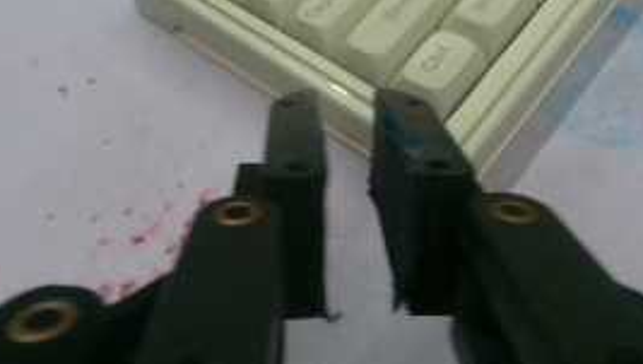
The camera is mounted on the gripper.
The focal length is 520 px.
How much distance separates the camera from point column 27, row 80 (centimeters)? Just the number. 20.6
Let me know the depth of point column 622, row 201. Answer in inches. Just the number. 5.4
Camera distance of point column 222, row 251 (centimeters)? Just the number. 7.0
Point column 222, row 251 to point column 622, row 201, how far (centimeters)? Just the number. 11.4
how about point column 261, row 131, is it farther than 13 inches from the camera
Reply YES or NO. NO
